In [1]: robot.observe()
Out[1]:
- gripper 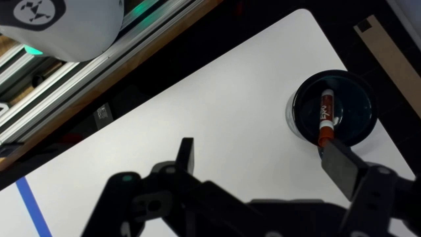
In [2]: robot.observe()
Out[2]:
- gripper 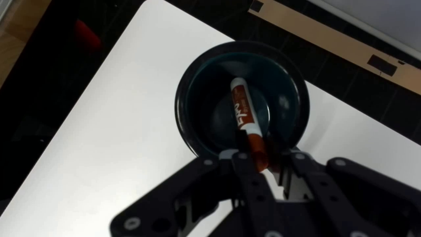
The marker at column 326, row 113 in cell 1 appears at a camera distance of 32.9 cm.
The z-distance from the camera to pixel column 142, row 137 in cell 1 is 44.0 cm.
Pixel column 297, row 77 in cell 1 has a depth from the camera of 40.4 cm.
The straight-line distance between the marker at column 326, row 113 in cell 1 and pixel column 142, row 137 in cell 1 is 30.6 cm.
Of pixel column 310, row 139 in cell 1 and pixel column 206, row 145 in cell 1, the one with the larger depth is pixel column 206, row 145 in cell 1.
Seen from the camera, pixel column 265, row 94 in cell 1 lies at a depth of 41.1 cm.
